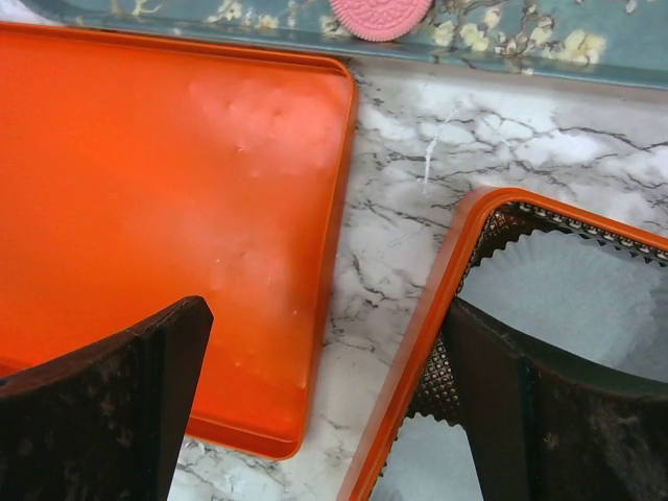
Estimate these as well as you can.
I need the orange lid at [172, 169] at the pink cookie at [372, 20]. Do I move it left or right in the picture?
right
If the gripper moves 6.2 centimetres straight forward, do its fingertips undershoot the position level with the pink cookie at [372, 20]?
yes
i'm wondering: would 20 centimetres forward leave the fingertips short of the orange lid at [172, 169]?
no
